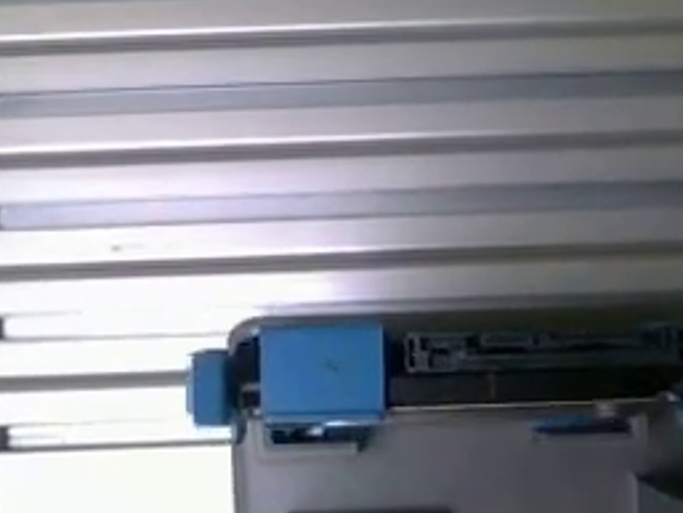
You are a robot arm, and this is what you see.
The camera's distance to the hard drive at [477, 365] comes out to 22.2 cm.
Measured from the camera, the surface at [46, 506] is 37.9 cm away.
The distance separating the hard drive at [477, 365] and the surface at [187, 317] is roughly 18.1 cm.
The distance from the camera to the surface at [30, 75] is 39.5 cm.
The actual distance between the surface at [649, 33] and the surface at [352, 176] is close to 11.7 cm.
